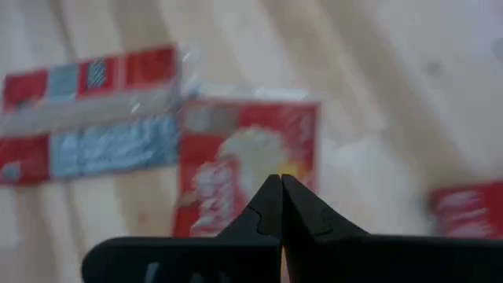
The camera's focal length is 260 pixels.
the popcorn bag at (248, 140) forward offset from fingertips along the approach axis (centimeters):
9.9
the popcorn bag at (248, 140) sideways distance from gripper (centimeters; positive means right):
-1.4
